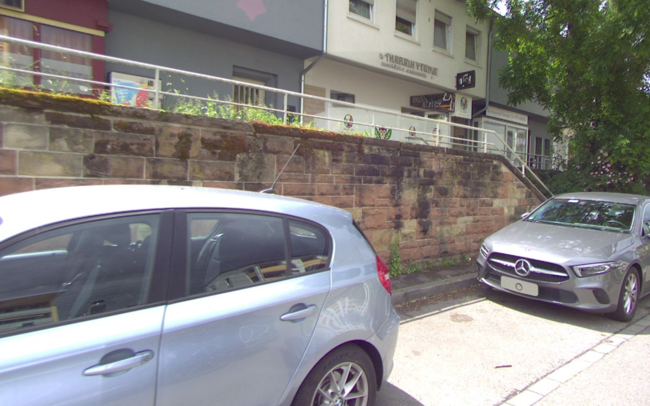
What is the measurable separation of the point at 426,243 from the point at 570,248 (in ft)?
7.23

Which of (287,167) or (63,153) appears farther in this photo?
(287,167)

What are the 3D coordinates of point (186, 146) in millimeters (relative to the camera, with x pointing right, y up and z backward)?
(-1376, 537, -4257)

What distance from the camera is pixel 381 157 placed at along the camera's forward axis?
6023 mm

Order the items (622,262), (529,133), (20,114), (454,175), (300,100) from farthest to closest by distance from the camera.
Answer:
(529,133)
(300,100)
(454,175)
(622,262)
(20,114)

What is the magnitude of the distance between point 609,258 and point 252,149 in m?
4.16

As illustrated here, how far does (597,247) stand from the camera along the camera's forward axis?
4.84m

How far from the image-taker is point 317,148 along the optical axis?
5317 mm

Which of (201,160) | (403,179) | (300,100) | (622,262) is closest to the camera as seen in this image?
(201,160)

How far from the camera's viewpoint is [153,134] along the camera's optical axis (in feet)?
13.4

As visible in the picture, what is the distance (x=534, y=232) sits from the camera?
5.54 metres

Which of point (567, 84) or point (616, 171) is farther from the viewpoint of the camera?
point (567, 84)

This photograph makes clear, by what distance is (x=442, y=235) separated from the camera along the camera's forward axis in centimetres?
709

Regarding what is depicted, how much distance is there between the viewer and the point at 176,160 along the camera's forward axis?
4.17m

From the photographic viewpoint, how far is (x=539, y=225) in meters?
5.87

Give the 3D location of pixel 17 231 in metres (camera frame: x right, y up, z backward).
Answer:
(-1.08, -0.09, -1.52)

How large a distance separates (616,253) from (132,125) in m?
5.29

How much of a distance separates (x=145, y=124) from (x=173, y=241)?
142cm

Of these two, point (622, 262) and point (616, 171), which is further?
point (616, 171)

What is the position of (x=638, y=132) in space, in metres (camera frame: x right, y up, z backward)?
(8.28, 1.80, -11.26)

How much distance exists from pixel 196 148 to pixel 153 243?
4.84 feet

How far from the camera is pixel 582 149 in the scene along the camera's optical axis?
13.2m

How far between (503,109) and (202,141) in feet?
54.2
